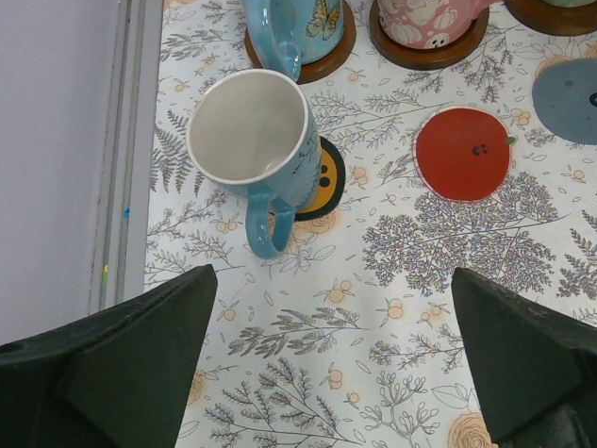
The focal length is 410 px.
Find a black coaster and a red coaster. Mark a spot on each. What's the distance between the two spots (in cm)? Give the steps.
Black coaster: pixel (334, 170), depth ≈ 35.3 cm
Red coaster: pixel (461, 148), depth ≈ 34.1 cm
Difference in the image plane ≈ 10.9 cm
Depth difference = 35.3 − 34.1 = 1.2 cm
Total distance = √(difference in the image plane² + depth difference²) = √(10.9² + 1.2²) = 11.0 cm
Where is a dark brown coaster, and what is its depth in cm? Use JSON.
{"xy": [317, 70], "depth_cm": 37.8}
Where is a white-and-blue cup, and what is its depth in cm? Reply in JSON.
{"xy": [251, 129], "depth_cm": 30.6}
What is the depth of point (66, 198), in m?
0.398
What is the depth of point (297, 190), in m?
0.285
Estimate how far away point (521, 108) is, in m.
0.344
